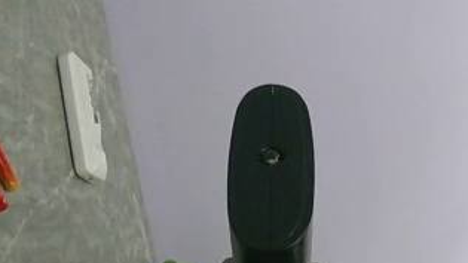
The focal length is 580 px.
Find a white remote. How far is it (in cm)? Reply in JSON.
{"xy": [85, 127], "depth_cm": 57.9}
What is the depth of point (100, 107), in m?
0.698
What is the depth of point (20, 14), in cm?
52.4
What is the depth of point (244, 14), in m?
0.849
